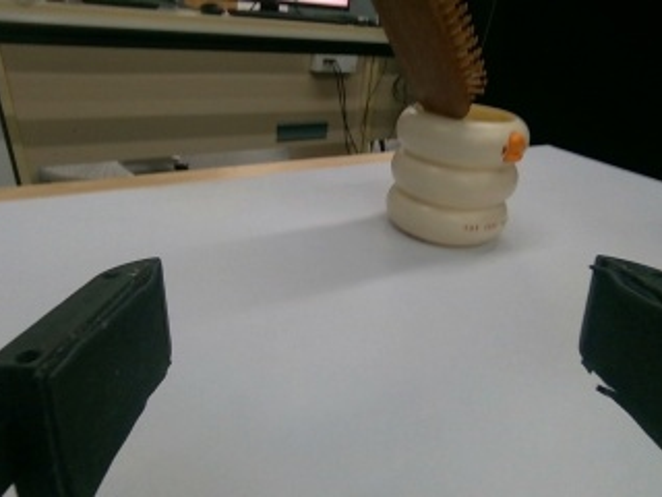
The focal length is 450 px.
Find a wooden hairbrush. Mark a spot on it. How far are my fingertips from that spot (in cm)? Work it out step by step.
Where the fingertips would meet: at (364, 278), depth ≈ 11.4 cm
Wooden hairbrush: at (427, 25), depth ≈ 28.3 cm
Ahead = object depth - fingertip depth = 28.3 - 11.4 = 16.9 cm
Right of the fingertips ≈ 5.4 cm
Down from the fingertips ≈ -14.8 cm
Straight-line distance = sqrt(ahead^2 + right^2 + down^2) = sqrt(16.9^2 + 5.4^2 + (-14.8)^2) = 23.1 cm
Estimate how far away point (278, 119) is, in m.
1.603
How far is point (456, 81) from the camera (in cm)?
29.9
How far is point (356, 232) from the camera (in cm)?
37.4
